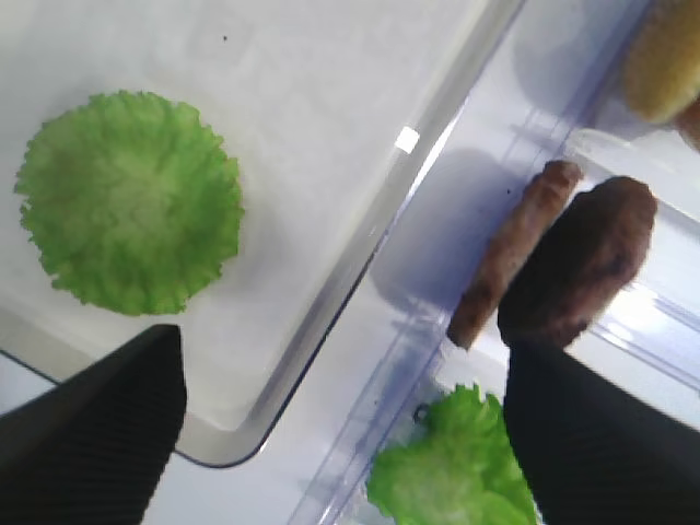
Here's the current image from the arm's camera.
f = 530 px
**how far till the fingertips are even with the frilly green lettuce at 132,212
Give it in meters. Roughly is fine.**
Around 0.16 m forward.

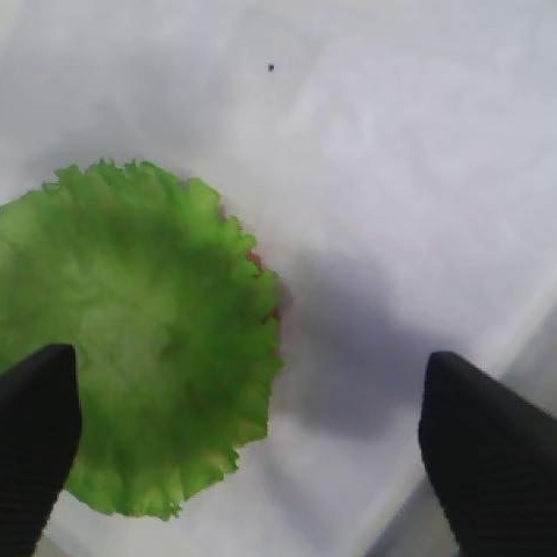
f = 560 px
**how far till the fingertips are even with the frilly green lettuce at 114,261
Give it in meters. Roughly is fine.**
Around 0.06 m forward.

